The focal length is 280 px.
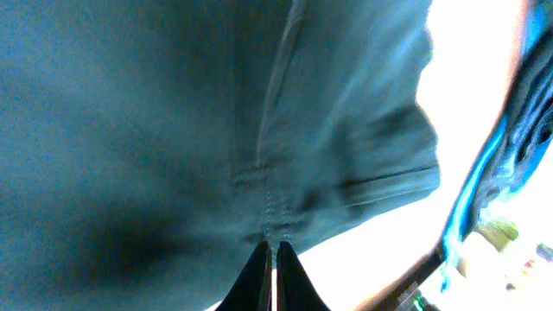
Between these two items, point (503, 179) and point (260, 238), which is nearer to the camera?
point (260, 238)

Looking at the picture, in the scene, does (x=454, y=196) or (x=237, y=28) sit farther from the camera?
(x=454, y=196)

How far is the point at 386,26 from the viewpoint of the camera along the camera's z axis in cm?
17.1

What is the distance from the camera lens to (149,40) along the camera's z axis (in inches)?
4.03

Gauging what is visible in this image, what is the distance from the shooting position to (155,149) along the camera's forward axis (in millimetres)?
119

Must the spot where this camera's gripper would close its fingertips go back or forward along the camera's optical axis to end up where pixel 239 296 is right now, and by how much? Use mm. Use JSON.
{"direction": "back", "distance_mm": 36}

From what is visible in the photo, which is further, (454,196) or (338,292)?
(454,196)

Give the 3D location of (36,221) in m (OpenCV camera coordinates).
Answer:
(-0.087, 0.024, 0.100)

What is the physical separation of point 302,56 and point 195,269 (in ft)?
0.414

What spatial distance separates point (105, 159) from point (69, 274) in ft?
0.164

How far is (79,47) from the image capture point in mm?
91

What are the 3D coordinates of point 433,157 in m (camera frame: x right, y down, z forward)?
(0.151, 0.001, 0.270)

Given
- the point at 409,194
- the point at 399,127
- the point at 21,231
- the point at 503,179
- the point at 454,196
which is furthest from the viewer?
the point at 503,179

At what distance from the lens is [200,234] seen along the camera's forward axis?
145mm

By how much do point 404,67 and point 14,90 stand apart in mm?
211

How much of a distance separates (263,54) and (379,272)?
0.929ft

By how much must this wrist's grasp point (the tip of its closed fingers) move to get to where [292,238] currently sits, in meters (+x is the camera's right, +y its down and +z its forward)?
(0.011, 0.023, 0.096)

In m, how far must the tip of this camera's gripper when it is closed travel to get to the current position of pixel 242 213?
0.065

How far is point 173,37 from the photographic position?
107 mm

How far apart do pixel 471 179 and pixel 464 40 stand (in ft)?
0.732

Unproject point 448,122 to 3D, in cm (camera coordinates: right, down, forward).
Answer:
(16.9, -3.4, 27.5)

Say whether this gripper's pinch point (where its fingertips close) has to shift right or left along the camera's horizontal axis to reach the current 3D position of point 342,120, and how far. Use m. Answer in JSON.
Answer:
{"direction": "right", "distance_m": 0.043}

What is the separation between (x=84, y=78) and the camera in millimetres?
95

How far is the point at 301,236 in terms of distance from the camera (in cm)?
19.5

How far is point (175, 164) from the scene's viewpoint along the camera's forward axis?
12.6 centimetres

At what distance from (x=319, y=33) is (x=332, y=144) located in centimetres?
7.0

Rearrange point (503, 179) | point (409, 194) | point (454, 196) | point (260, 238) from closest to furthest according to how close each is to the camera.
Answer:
point (260, 238)
point (409, 194)
point (454, 196)
point (503, 179)
